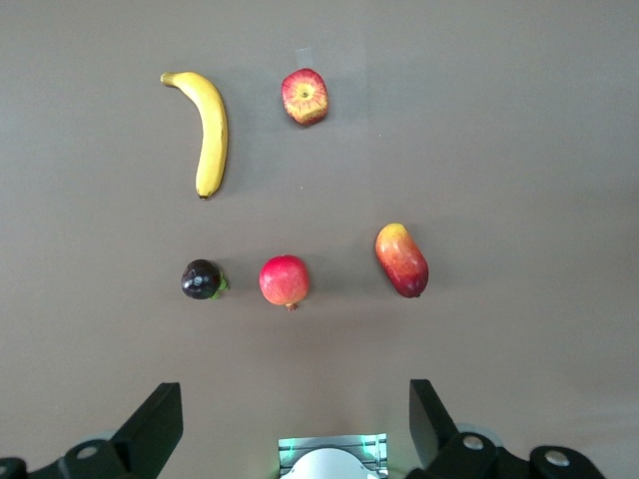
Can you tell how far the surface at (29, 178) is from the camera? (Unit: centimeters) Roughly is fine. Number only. 61
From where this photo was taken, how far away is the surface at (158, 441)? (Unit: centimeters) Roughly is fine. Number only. 13
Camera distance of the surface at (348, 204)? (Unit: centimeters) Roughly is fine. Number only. 62
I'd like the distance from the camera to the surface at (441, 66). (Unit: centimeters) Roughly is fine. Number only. 58
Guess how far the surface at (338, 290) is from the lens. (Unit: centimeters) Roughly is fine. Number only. 65
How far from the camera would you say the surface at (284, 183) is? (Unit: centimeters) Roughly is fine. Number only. 61
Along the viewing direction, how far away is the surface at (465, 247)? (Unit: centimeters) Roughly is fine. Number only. 64
